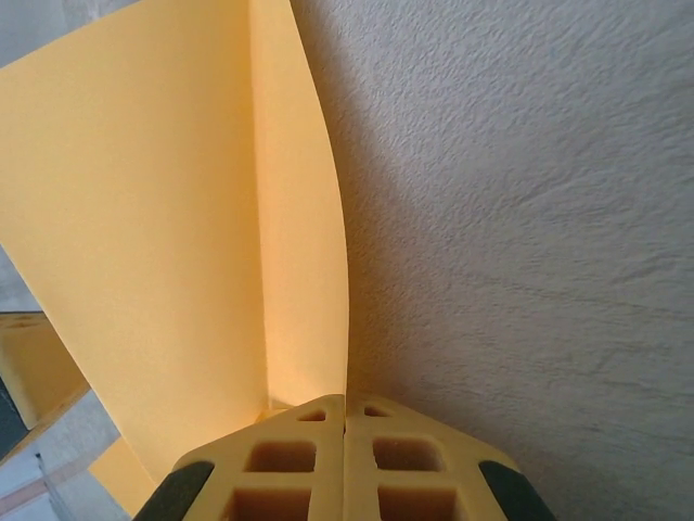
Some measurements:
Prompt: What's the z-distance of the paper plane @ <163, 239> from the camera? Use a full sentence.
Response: The estimated depth of the paper plane @ <163, 239> from the camera is 12cm.

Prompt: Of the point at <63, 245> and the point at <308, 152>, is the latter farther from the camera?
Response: no

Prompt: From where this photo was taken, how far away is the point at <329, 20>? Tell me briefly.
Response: The point at <329, 20> is at a depth of 8cm.

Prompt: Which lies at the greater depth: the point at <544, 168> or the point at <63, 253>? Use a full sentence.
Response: For the point at <544, 168> versus the point at <63, 253>, the deeper object is the point at <63, 253>.

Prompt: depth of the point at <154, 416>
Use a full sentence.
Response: Judging by eye, the point at <154, 416> is 14cm from the camera.

